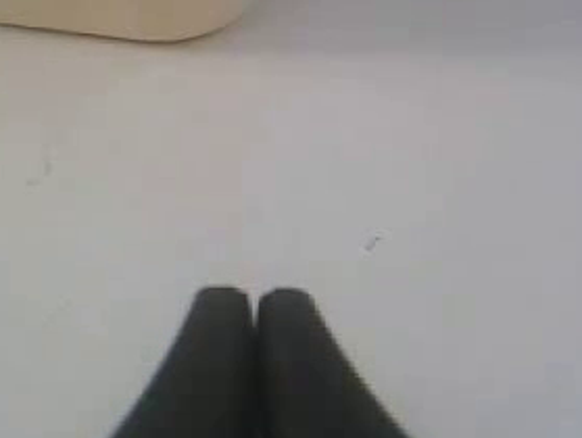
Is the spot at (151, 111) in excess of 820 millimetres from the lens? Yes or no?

no

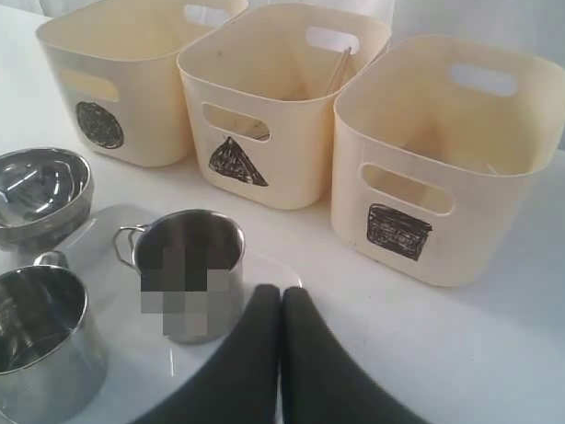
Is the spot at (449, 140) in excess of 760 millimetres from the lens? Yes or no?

no

